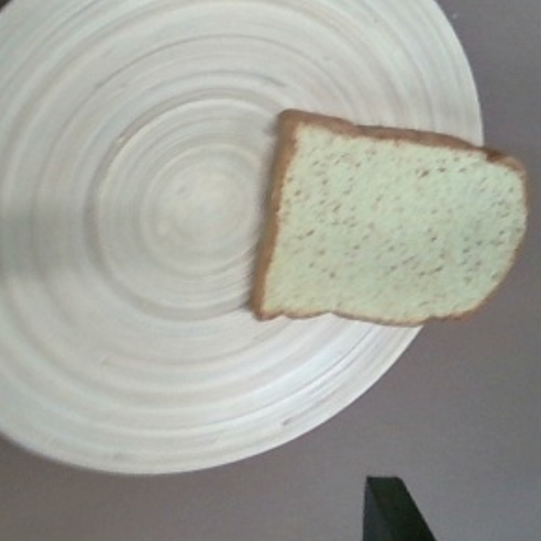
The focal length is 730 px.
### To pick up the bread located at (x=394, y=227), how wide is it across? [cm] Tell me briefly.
In reality, the bread located at (x=394, y=227) is 14.2cm wide.

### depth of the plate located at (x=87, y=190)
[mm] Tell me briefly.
From the viewpoint of this photo, the plate located at (x=87, y=190) is 352mm away.

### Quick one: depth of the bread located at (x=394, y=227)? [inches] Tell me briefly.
The bread located at (x=394, y=227) sits 15.3in from the camera.

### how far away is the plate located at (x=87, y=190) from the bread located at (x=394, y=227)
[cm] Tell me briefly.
Going straight from the bread located at (x=394, y=227) to the plate located at (x=87, y=190) covers 16.3cm.

